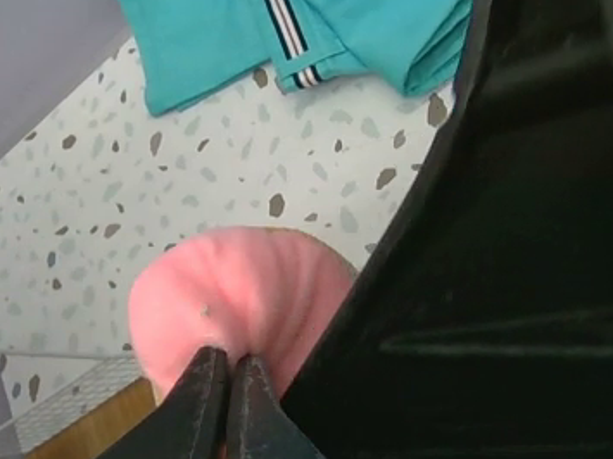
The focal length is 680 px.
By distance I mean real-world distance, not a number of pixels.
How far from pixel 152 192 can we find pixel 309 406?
1.611 ft

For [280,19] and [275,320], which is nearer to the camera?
[275,320]

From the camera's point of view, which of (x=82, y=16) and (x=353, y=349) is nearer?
(x=353, y=349)

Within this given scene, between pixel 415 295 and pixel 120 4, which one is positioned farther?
pixel 120 4

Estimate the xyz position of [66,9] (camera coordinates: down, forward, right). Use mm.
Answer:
(-207, 626, -226)

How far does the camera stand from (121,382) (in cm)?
57.3

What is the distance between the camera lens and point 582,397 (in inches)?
4.07

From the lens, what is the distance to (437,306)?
0.112 meters

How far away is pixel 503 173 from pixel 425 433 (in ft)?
0.156

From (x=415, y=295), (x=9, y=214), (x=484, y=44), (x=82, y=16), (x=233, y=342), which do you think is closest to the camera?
(x=484, y=44)

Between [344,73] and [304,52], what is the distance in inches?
1.33

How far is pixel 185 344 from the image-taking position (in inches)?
5.65

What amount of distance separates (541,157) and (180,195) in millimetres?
500

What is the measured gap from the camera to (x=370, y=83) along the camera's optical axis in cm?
51.2

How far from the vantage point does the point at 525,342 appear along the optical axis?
0.106 meters

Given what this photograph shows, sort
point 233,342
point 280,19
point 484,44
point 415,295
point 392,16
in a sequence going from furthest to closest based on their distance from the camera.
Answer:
point 280,19 > point 392,16 > point 233,342 > point 415,295 > point 484,44

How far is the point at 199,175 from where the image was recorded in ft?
1.879

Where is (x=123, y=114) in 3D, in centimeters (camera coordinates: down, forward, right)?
(-10.8, 62.9, -17.3)

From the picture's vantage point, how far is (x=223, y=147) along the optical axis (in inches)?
22.29

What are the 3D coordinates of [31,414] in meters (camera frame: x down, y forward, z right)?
(0.176, 0.617, -0.260)

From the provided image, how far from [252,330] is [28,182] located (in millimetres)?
598

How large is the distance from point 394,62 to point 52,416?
0.434m

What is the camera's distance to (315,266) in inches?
6.63
